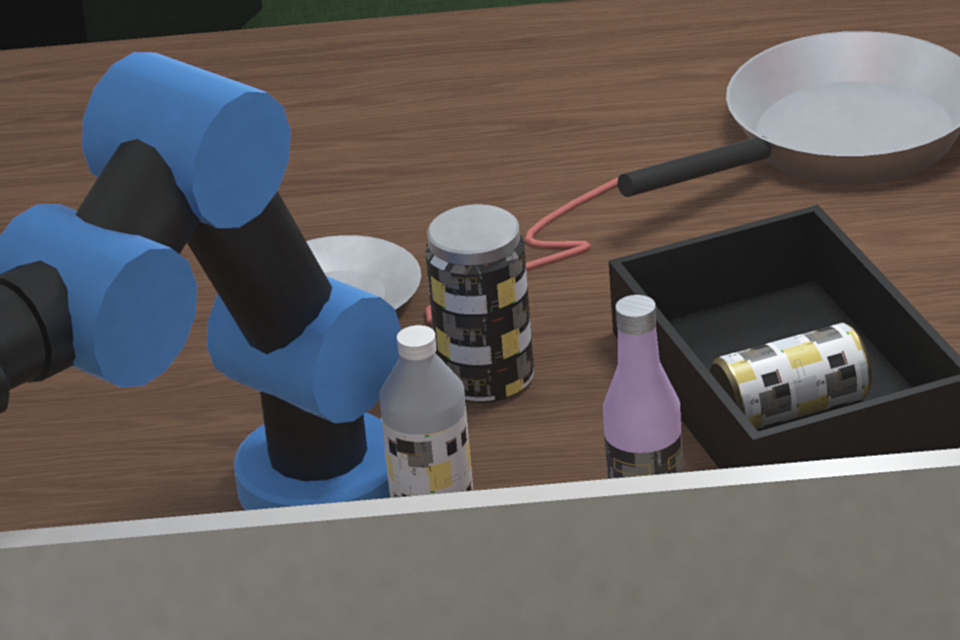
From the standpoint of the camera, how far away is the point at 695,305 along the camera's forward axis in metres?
2.97

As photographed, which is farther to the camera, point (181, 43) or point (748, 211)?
point (181, 43)

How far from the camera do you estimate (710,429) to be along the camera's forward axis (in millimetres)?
2775

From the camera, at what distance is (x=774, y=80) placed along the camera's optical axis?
10.745ft

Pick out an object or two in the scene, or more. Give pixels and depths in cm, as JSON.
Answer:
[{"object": "jar", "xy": [480, 300], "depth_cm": 282.2}, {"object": "can", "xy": [796, 375], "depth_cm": 278.5}]

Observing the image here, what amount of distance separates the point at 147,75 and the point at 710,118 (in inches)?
34.94

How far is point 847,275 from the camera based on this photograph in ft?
9.60

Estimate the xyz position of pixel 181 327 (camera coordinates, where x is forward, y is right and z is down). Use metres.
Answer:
(2.468, -0.218, 0.005)

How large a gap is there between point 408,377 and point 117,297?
0.33 metres

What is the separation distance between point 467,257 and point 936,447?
0.42 metres

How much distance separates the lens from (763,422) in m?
2.79

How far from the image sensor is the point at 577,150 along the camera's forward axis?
10.601ft

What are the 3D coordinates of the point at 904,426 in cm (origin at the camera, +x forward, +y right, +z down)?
(273.2, 34.3, 8.6)

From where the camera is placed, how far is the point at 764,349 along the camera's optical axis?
9.182ft

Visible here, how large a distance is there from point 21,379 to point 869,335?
83.9 cm

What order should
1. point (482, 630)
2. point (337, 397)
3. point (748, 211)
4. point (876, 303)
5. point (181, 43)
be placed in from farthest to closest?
point (181, 43) → point (748, 211) → point (876, 303) → point (337, 397) → point (482, 630)

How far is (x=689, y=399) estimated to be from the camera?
2.81 metres

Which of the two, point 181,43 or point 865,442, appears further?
point 181,43
